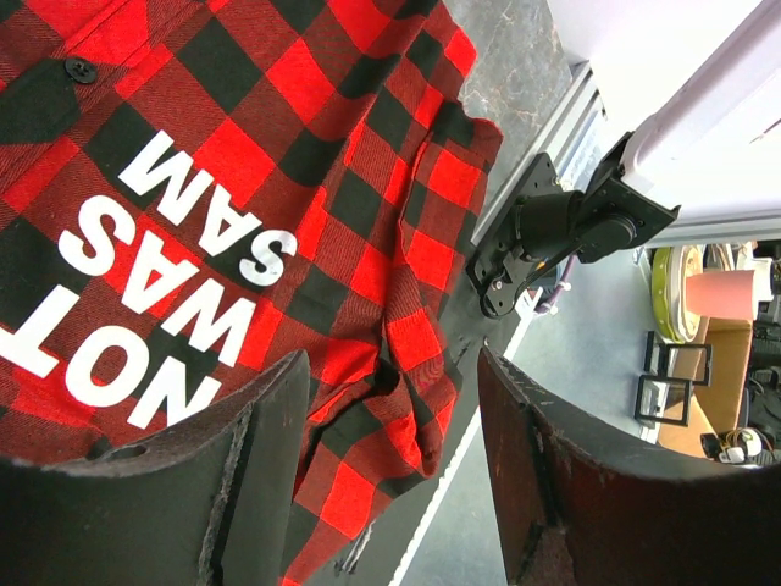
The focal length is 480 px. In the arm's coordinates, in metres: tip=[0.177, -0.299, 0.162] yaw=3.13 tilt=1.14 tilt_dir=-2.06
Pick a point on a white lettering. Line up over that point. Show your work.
White lettering: at (201, 304)
Going straight down, the gripper lands at: (199, 342)
Error right in the picture ≈ 0.002 m
Error up in the picture ≈ 0.021 m
Picture right, in the arm's axes = (cos(yaw), sin(yaw)) = (cos(3.13), sin(3.13)) = (-1.000, 0.012)
Picture up, in the arm's axes = (-sin(yaw), cos(yaw)) = (-0.012, -1.000)
Move = error right * picture right + error up * picture up = 0.002 * (-1.000, 0.012) + 0.021 * (-0.012, -1.000) = (-0.002, -0.021) m
Goal = tip + move = (0.177, -0.299) + (-0.002, -0.021) = (0.175, -0.320) m
Length of the move = sqrt((-0.002)^2 + (-0.021)^2) = 0.021 m
Lined up to begin with (within 0.02 m)? 0.021 >= 0.02, so no
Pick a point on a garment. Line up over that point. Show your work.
Garment: at (242, 182)
Going straight down, the gripper lands at: (199, 342)
Error right in the picture ≈ 0.023 m
Error up in the picture ≈ 0.092 m
Picture right, in the arm's axes = (cos(yaw), sin(yaw)) = (cos(3.13), sin(3.13)) = (-1.000, 0.012)
Picture up, in the arm's axes = (-sin(yaw), cos(yaw)) = (-0.012, -1.000)
Move = error right * picture right + error up * picture up = 0.023 * (-1.000, 0.012) + 0.092 * (-0.012, -1.000) = (-0.024, -0.092) m
Goal = tip + move = (0.177, -0.299) + (-0.024, -0.092) = (0.153, -0.391) m
Length of the move = sqrt((-0.024)^2 + (-0.092)^2) = 0.095 m
Lined up to begin with (within 0.02 m)? 0.095 >= 0.02, so no
